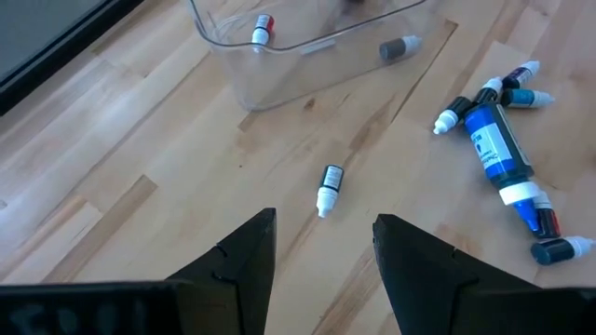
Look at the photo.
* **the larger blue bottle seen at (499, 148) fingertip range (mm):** 235
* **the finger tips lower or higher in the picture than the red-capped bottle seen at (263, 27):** lower
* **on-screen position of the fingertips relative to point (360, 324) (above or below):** above
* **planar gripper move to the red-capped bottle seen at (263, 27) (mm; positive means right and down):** [-54, -92]
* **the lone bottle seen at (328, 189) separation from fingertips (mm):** 164
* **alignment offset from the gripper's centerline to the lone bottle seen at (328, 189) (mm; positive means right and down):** [14, 54]
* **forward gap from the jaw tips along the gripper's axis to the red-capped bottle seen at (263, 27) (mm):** 283
